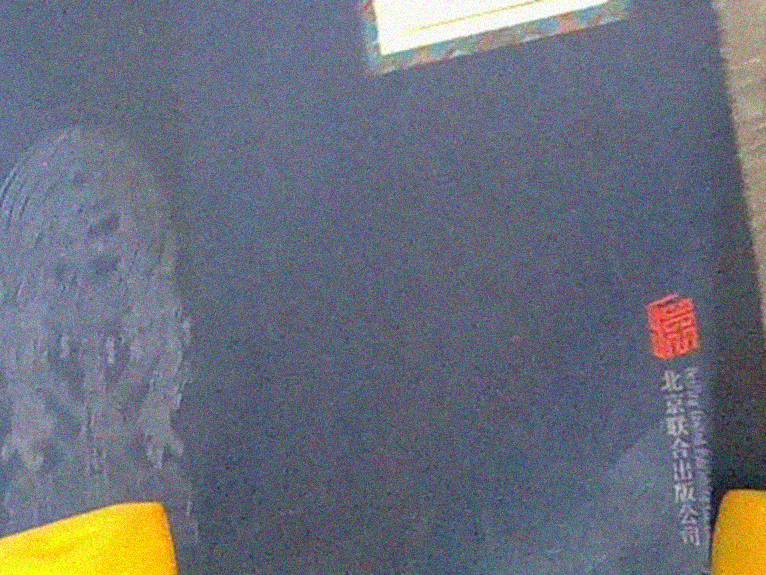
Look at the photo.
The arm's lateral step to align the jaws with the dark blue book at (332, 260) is 0.6 inches left.
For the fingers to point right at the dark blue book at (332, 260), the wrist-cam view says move up.
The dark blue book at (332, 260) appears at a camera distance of 4.4 inches.
